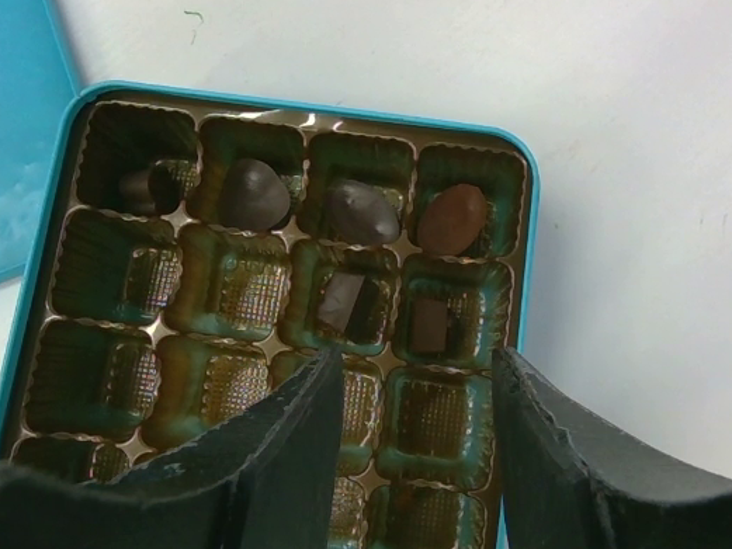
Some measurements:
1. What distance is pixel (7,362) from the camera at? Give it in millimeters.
223 mm
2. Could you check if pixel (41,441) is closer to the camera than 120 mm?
no
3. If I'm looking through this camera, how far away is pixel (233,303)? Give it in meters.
0.259 m
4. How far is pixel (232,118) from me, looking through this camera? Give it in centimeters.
23.9 cm
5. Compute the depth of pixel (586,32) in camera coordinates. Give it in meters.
0.288 m
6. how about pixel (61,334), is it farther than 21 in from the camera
no
